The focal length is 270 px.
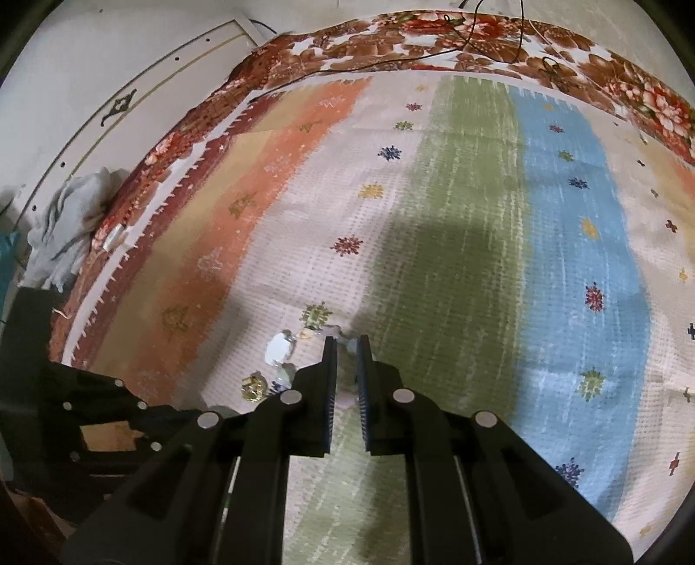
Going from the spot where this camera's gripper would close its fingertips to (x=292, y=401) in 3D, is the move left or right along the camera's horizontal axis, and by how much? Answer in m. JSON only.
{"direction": "left", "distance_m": 0.018}

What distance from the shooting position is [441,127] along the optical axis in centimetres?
24.9

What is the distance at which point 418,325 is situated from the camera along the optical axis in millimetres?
159

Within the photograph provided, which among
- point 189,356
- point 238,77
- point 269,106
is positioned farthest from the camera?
point 238,77

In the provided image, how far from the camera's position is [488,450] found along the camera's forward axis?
51mm

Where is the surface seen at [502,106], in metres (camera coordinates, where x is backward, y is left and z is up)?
(-0.248, -0.201, 0.227)

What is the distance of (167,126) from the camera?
567mm

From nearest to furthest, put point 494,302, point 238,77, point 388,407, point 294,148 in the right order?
1. point 388,407
2. point 494,302
3. point 294,148
4. point 238,77

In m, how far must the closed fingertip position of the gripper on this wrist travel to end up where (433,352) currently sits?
0.053

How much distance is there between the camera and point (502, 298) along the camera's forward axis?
15.1cm

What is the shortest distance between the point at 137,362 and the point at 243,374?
14.3cm

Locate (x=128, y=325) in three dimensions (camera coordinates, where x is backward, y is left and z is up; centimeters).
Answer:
(-22.9, 25.4, -5.1)

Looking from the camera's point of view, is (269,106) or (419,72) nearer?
(419,72)

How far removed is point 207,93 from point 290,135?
2.144 feet

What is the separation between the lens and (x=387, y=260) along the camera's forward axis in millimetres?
187

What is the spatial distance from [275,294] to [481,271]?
14.9 cm

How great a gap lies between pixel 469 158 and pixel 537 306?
15.5 centimetres

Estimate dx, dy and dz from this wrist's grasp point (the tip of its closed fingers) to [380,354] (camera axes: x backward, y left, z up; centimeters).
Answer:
(-2.7, -1.9, -0.8)

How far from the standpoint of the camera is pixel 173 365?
0.187m

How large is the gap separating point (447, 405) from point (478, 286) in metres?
0.079

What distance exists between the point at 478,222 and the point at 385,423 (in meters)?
0.166

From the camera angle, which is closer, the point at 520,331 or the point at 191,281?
the point at 520,331

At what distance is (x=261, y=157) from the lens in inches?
12.10

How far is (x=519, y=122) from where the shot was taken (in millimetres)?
227

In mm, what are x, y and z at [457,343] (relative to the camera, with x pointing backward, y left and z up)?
(-147, -65, -37)

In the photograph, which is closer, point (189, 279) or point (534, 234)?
point (534, 234)

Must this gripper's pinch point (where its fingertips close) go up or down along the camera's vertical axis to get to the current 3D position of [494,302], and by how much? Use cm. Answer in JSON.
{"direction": "up", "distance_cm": 2.3}
